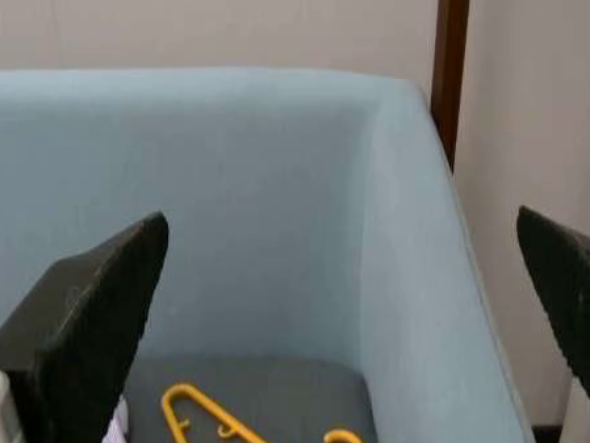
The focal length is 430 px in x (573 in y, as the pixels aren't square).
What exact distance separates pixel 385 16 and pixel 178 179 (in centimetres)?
42.9

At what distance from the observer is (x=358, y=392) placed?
68.4 centimetres

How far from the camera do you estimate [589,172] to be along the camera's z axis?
0.882 m

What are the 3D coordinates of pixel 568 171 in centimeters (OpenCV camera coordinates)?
(57.2, -7.9, 88.1)

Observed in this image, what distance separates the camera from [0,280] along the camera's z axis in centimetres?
77.4

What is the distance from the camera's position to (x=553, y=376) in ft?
3.394

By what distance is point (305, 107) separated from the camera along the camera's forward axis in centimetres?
71.0

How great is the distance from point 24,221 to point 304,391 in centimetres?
53.1

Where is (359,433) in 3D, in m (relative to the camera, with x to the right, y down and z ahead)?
(0.090, 0.222, 0.597)

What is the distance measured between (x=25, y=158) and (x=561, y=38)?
98.4 centimetres

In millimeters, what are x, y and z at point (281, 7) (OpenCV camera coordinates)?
(-24, -290, 779)

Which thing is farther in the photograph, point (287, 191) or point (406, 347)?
point (287, 191)

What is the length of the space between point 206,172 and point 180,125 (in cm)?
7.2

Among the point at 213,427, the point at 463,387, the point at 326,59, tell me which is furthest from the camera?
the point at 326,59

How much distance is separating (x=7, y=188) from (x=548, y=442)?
1282mm

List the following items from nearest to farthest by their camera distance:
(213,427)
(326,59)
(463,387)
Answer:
1. (463,387)
2. (213,427)
3. (326,59)

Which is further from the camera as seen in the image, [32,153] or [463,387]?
[32,153]

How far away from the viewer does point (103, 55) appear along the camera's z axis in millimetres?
819

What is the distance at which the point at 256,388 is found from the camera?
2.262 feet

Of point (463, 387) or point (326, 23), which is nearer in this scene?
point (463, 387)

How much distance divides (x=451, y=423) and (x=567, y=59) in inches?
27.72

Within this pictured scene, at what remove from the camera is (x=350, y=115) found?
0.705m

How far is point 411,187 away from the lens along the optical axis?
22.18 inches
